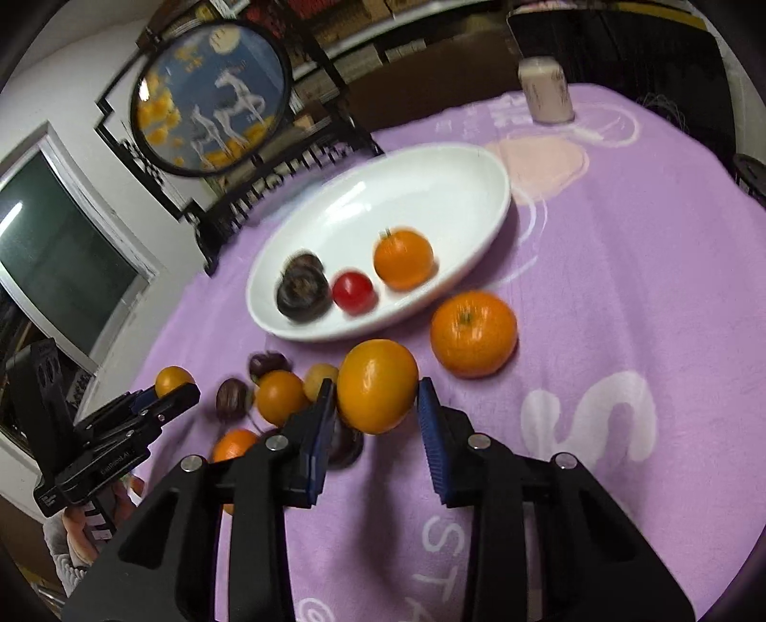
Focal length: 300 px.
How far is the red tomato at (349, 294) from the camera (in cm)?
20.5
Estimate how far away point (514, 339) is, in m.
0.131
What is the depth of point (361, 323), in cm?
16.3
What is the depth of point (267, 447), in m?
0.073
